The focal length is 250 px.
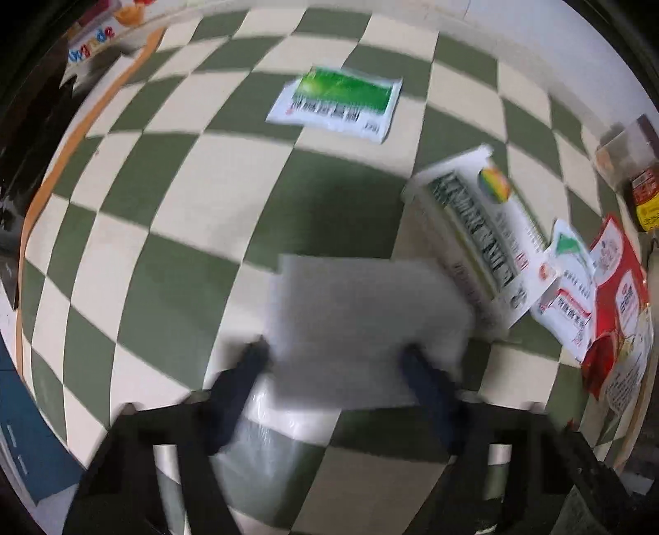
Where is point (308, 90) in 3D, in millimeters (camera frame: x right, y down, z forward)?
(-22, -181, 194)

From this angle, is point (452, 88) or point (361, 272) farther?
point (452, 88)

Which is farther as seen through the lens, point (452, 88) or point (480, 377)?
point (452, 88)

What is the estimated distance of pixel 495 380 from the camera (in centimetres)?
14.6

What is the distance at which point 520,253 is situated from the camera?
0.154 meters

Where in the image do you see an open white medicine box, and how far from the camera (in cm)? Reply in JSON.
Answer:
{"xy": [482, 230], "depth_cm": 15.5}

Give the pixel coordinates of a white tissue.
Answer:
(363,324)

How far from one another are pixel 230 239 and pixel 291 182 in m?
0.060

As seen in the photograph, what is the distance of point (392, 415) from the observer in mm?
144

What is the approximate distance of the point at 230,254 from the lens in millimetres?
163

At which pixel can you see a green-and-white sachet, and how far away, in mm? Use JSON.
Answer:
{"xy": [336, 103], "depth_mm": 190}

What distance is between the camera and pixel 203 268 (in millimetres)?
161

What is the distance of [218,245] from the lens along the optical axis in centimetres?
16.4

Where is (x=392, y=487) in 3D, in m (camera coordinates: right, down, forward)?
(0.044, 0.149, 0.134)

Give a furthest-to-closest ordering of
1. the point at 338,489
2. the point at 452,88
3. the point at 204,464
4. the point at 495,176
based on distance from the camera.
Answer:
the point at 452,88 > the point at 495,176 > the point at 338,489 > the point at 204,464

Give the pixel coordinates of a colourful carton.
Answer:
(98, 37)

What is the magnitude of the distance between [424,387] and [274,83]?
279 millimetres

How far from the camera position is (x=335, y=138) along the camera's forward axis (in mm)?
182

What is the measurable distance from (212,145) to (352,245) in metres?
0.151

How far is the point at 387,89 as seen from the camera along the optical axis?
7.70 inches

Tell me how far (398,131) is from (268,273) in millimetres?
156
